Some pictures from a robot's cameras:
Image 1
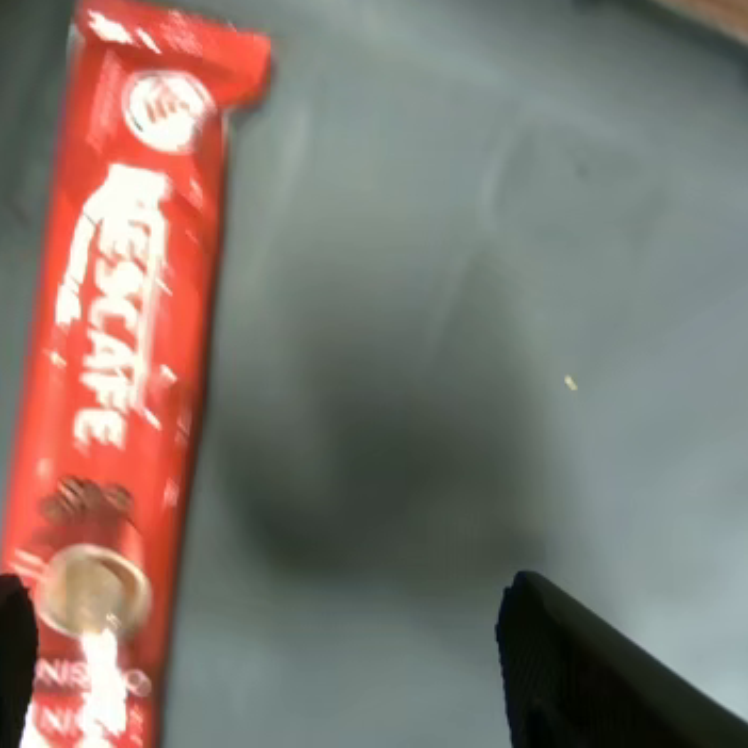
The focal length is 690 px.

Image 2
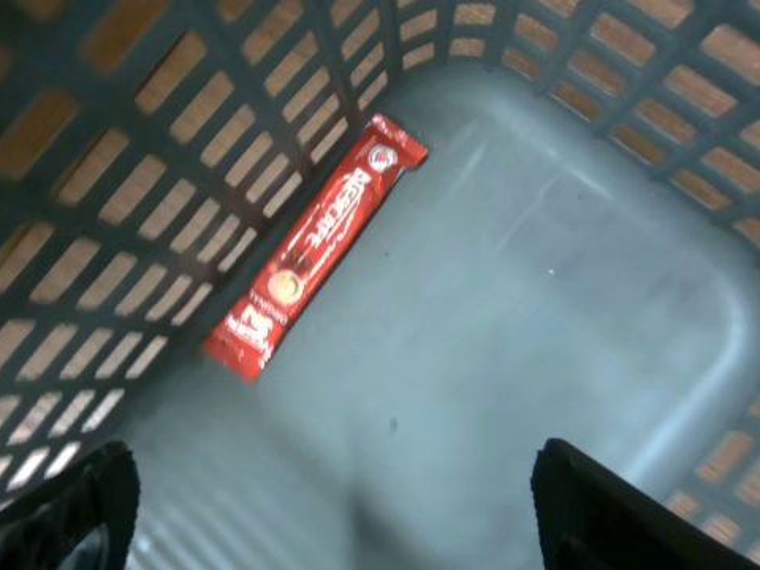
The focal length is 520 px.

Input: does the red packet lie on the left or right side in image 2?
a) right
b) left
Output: b)
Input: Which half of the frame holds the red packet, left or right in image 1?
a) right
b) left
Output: b)
